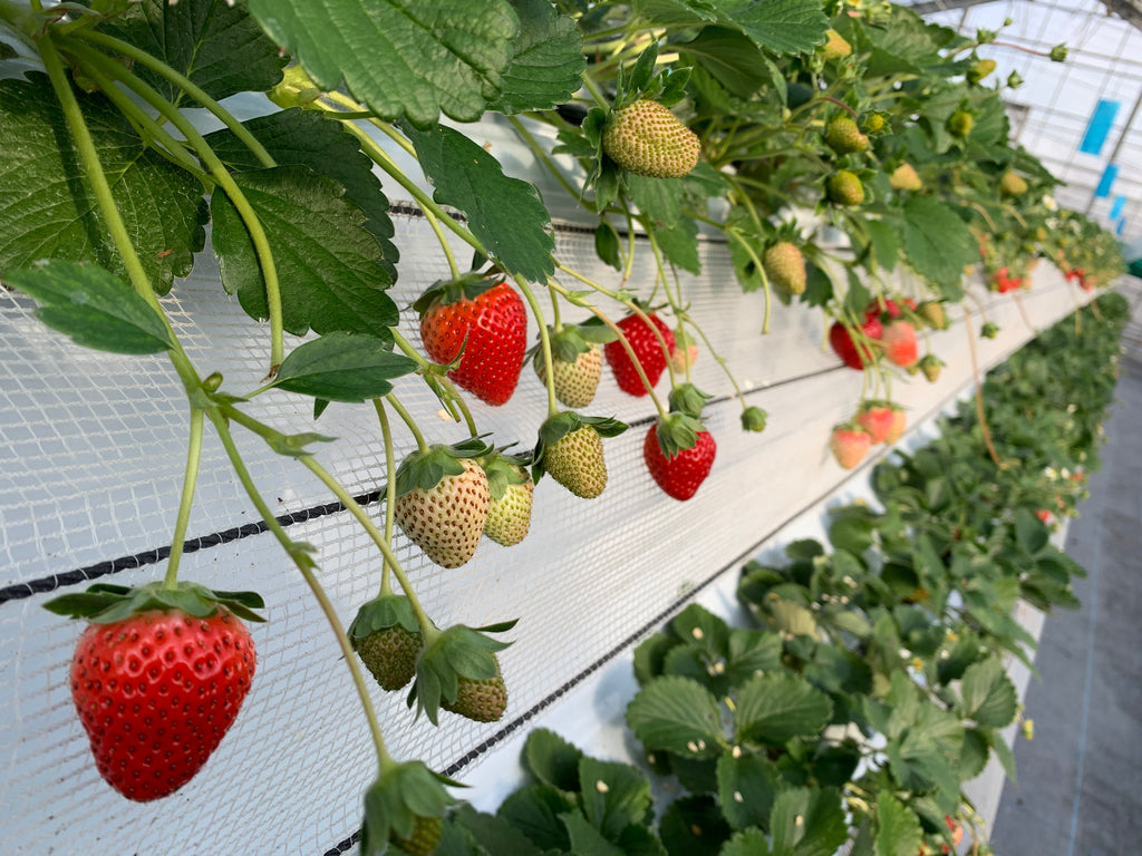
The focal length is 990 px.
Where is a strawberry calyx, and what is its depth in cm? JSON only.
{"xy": [151, 601], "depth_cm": 20.9}
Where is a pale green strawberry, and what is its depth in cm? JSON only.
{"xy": [445, 514], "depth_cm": 27.2}
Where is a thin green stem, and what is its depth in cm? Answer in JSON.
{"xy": [308, 577], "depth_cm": 19.7}
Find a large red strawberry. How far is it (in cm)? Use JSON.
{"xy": [158, 679], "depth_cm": 21.0}
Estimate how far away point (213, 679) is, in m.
0.218
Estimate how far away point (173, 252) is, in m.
0.258
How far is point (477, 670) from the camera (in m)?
0.240
